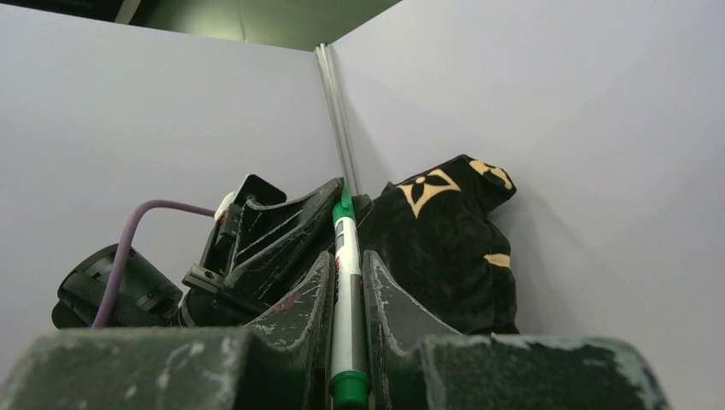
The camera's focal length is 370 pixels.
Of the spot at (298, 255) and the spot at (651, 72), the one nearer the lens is the spot at (298, 255).
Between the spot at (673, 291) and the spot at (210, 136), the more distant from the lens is the spot at (210, 136).
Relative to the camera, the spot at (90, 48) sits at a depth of 0.647 m.
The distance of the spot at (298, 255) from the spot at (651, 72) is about 0.665 m.
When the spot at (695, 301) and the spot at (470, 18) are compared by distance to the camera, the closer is the spot at (695, 301).
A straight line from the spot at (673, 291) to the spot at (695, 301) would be 0.029 m long.
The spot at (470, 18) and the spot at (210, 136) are 0.600 m apart.
